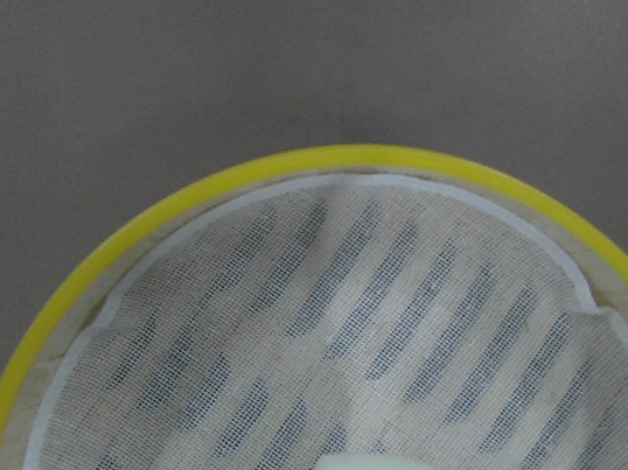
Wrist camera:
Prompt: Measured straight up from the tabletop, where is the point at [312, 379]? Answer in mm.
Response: 23mm.

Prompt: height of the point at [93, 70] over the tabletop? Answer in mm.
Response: 0mm.

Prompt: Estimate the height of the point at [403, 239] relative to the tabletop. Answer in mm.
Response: 27mm.

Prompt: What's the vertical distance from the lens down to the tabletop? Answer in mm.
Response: 214mm.

